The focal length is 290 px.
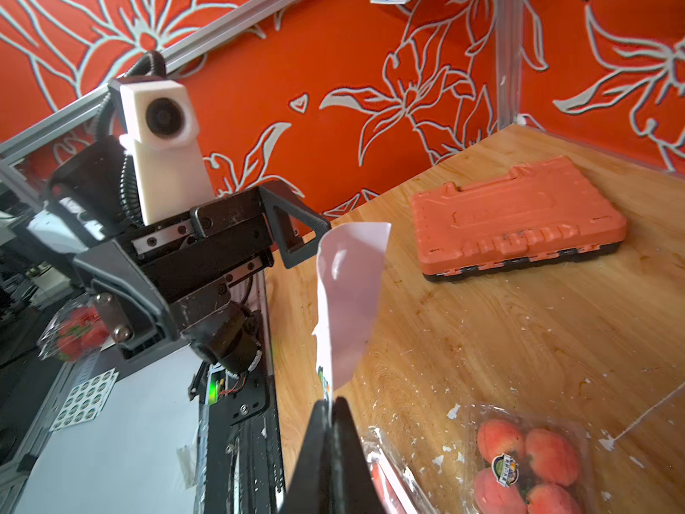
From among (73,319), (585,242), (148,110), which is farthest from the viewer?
(73,319)

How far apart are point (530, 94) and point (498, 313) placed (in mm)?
555

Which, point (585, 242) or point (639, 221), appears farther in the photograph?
point (639, 221)

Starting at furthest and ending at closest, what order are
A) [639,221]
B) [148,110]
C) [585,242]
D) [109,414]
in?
[109,414] → [639,221] → [585,242] → [148,110]

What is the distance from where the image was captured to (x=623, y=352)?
1.128 feet

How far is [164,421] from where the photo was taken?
50.1cm

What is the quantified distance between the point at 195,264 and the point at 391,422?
31.5 centimetres

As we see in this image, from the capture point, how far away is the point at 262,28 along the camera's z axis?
53.1cm

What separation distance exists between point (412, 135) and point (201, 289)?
69.2cm

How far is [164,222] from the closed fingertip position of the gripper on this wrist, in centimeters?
16.5

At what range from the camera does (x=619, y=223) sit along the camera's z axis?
0.392m

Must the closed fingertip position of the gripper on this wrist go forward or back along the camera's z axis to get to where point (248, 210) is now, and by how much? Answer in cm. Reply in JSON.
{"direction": "forward", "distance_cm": 12.8}

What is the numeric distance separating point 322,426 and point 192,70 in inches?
25.68

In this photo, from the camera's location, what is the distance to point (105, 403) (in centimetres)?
58.3

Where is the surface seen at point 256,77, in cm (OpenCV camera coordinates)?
(-17.6, -34.0, 57.0)

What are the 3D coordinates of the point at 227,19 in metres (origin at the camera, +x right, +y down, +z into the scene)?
(-0.204, -0.392, 0.492)

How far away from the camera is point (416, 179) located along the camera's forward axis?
72.7cm

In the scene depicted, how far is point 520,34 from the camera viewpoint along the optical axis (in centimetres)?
64.3

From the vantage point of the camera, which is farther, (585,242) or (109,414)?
(109,414)

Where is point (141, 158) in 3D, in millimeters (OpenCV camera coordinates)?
(-131, -59, 180)

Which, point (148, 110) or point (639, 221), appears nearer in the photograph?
point (148, 110)

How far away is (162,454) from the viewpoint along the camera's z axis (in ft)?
1.509

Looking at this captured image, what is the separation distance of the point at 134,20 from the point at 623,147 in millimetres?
908

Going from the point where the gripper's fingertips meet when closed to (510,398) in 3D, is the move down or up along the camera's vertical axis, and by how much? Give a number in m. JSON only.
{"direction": "down", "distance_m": 0.107}

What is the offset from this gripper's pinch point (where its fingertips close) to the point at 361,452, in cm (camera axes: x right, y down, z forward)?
(0.8, -0.4, -2.5)

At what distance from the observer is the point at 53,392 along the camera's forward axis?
673 millimetres

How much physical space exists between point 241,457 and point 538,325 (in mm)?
447
